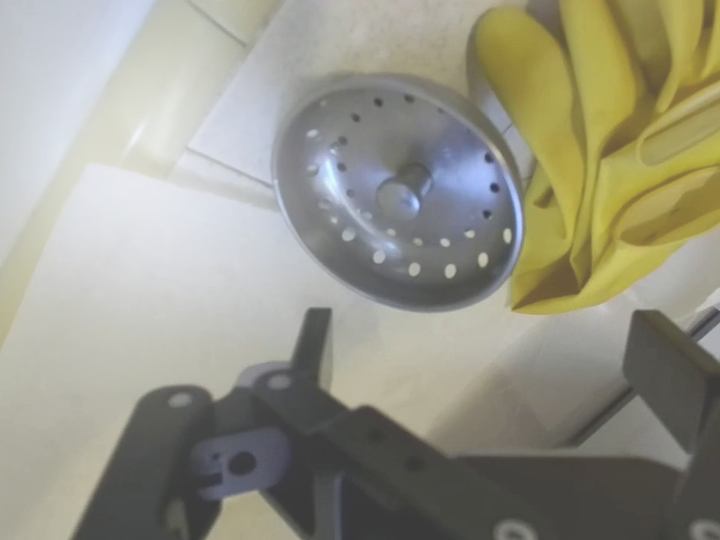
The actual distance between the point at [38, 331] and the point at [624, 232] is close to 23 cm.
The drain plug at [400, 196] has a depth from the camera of 17 cm.
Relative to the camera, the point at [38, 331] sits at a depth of 18 cm.
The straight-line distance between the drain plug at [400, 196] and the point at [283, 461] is 9 cm.
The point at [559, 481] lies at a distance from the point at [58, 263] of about 15 cm.
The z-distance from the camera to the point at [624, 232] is 24 cm.
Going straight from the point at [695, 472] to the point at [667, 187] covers 20 cm.
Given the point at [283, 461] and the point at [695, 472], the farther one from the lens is the point at [283, 461].
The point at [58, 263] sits 17 cm from the camera.
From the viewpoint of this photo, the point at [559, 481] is 9 cm away.
